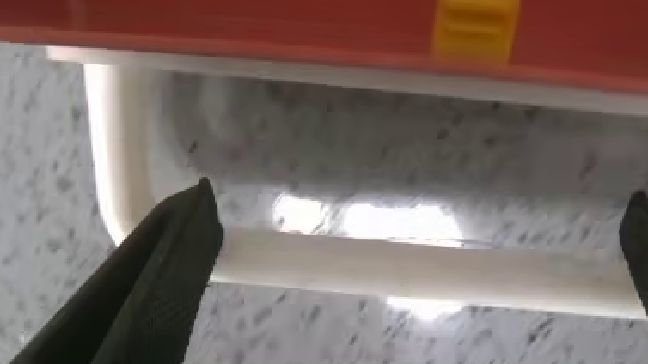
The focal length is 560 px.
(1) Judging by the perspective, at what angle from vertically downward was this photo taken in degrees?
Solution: 18
